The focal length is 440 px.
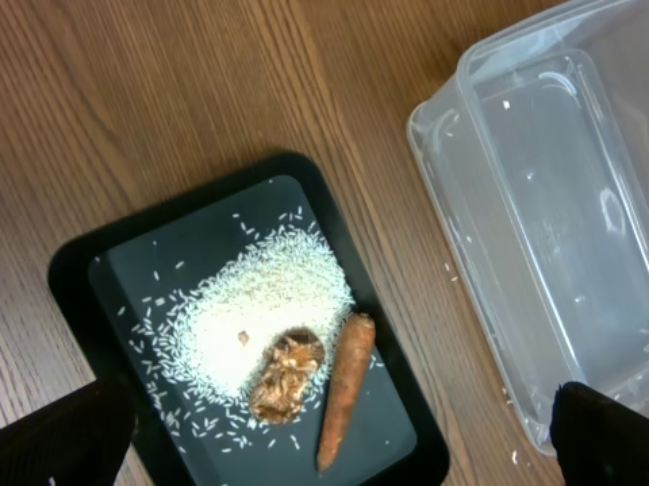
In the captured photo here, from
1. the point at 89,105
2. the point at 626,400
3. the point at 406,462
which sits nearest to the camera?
the point at 89,105

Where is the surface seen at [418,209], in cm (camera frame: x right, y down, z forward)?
(7.8, -2.7, 36.0)

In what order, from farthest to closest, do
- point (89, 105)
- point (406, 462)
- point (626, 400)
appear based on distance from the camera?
point (626, 400), point (406, 462), point (89, 105)

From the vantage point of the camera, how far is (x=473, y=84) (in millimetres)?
344

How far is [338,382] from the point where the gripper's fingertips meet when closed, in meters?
0.242

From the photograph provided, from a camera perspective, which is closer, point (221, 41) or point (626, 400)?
point (221, 41)

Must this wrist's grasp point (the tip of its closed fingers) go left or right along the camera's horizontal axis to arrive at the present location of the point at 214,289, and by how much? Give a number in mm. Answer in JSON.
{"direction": "left", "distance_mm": 85}

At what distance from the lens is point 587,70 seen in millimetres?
378

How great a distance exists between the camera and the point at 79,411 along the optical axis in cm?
7.8

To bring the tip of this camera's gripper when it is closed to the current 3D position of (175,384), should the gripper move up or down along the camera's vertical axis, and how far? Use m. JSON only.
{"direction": "down", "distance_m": 0.068}

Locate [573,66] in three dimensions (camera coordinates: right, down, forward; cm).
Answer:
(22.2, -15.7, 37.8)

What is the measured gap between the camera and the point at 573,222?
38.0 centimetres

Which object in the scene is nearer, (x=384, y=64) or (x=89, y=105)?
(x=89, y=105)

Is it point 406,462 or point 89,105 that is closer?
point 89,105

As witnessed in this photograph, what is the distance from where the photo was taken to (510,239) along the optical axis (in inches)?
10.52

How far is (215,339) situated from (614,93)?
38.9 cm

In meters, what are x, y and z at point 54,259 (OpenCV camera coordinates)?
(-0.185, 0.012, 0.309)

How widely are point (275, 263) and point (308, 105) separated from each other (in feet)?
0.415

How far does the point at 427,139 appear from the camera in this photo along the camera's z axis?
357 mm

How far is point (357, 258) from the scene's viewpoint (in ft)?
1.135

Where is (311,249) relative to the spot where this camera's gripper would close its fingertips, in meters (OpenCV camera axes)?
(-0.013, -0.029, 0.247)

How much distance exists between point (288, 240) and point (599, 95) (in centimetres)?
30.6

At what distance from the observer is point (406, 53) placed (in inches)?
14.26

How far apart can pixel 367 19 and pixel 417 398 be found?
31.2 cm

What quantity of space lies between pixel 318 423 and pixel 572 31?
1.169 ft

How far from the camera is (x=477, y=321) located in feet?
1.202
